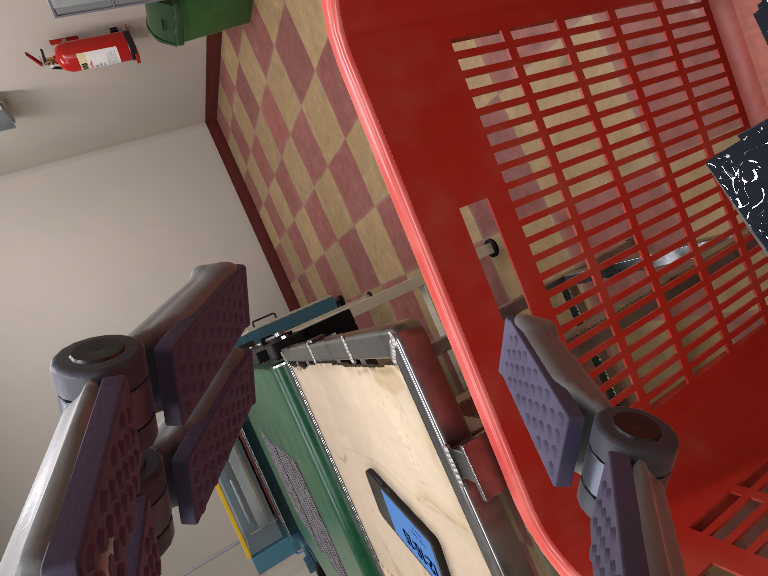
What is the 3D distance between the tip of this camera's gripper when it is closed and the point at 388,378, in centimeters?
31.0

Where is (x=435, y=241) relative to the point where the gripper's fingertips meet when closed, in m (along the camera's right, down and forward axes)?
(0.034, -0.049, 0.181)

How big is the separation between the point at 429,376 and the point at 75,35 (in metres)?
3.15

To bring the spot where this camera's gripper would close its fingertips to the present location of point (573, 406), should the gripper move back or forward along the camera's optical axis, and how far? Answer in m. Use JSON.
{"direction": "back", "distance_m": 0.030}

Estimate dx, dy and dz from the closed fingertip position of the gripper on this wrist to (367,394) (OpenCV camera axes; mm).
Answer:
(-15, 90, 385)

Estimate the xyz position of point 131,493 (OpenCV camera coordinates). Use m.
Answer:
(-0.038, 0.031, 0.076)

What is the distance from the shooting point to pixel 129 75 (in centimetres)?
317.5

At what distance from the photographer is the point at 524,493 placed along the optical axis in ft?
1.07

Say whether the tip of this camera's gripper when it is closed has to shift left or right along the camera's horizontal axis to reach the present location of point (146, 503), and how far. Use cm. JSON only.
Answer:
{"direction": "left", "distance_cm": 4.1}

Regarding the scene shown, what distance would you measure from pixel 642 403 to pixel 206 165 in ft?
14.17

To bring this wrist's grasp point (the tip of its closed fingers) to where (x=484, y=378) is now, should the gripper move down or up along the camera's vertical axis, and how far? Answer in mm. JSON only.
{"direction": "down", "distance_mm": 37}

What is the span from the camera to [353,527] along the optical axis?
94.3 centimetres

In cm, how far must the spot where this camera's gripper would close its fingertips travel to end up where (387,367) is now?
29.9

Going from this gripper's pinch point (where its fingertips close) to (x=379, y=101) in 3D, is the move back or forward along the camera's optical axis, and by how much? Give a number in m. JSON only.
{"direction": "forward", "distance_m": 0.174}

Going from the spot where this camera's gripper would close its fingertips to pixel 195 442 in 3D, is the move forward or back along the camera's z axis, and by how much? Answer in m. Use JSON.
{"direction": "back", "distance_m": 0.024}

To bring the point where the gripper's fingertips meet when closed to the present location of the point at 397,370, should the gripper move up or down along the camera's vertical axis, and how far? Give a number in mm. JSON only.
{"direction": "down", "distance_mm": 47}

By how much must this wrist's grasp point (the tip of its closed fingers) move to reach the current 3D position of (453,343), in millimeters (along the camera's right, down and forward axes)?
(47, 16, 193)

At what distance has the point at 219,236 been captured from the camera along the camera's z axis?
413.4 centimetres

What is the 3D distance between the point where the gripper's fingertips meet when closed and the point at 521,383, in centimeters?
3.7

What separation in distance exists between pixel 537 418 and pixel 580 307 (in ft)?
3.16
